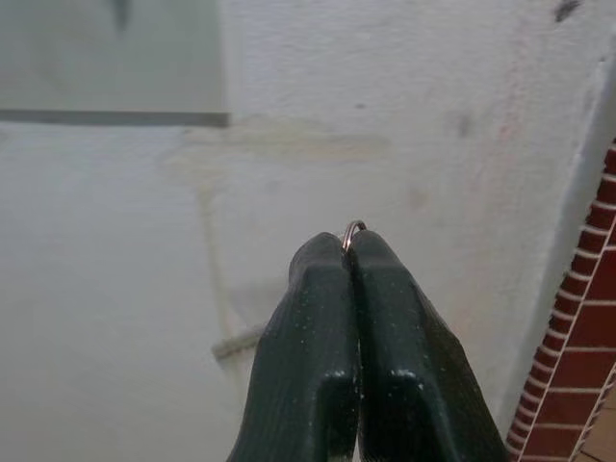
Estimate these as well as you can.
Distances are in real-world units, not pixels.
Distance, the spot at pixel (x=90, y=350) to the spot at pixel (x=430, y=34)?
18 inches
Compared with the spot at pixel (x=493, y=89), is the spot at pixel (x=164, y=317) farther from the camera? (yes/no)
yes
What's the camera depth reading for the spot at pixel (x=517, y=141)?
12 inches
Distance of the spot at pixel (x=122, y=129) from the lens?
13 inches
